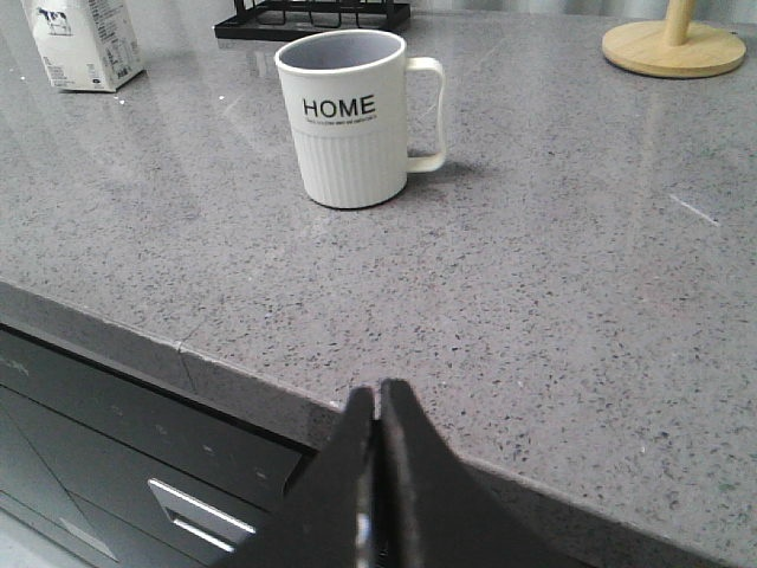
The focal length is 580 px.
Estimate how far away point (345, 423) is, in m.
0.10
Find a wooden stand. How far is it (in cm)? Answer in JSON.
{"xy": [677, 47], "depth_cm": 53.1}
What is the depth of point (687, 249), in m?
0.32
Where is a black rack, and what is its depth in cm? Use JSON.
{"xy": [272, 20], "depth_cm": 76.3}
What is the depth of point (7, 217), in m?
0.43
